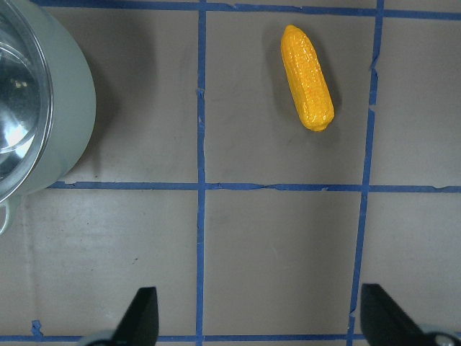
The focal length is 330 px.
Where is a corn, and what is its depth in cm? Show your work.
Pixel: (306, 81)
Edge pixels: (289, 25), (321, 129)
Apparent size = √((321 - 289)² + (129 - 25)²) = 109 px
True size ≈ 13.9 cm
Depth = focal length · true size / apparent size = 330 · 13.9 / 109 = 42.1 cm
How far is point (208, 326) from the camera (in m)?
0.510
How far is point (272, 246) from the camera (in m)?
0.492
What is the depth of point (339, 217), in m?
0.489
